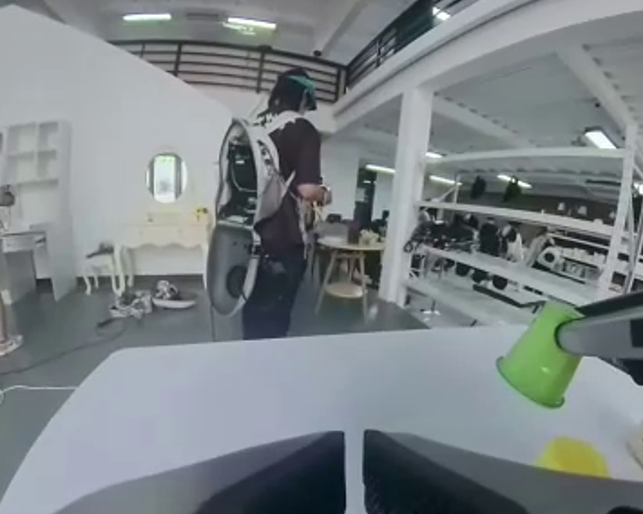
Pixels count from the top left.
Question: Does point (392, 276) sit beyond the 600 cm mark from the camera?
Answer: No

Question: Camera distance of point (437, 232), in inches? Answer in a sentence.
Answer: The camera sees point (437, 232) at a depth of 101.8 in.

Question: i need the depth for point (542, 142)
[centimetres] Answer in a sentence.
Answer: From the lens, point (542, 142) is about 380.3 cm away.

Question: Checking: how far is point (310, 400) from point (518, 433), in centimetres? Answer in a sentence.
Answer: Measured in 3D, the distance from point (310, 400) to point (518, 433) is 32.9 cm.

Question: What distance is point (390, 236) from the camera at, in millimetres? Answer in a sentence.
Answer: In camera coordinates, point (390, 236) has a depth of 3033 mm.

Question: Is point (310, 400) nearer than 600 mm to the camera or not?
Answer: Yes

